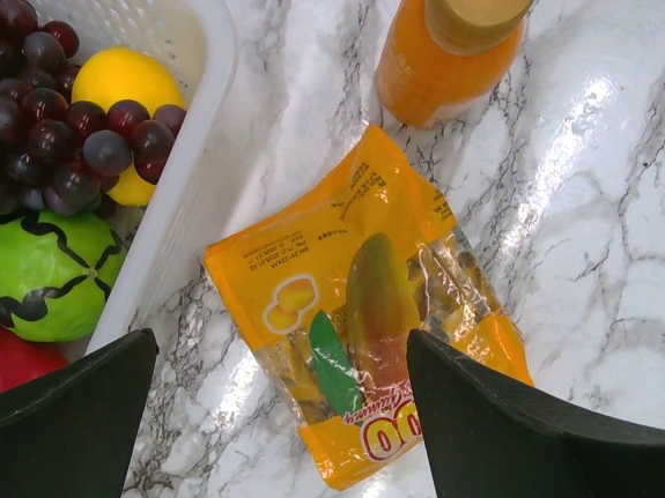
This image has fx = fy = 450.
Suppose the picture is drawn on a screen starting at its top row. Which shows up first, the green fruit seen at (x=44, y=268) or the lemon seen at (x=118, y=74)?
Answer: the lemon
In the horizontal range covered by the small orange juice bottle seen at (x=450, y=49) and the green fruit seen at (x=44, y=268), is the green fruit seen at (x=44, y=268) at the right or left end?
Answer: left
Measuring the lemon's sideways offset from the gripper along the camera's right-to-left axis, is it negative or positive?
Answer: positive
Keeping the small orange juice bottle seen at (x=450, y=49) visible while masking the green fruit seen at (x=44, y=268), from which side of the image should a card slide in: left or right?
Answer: left
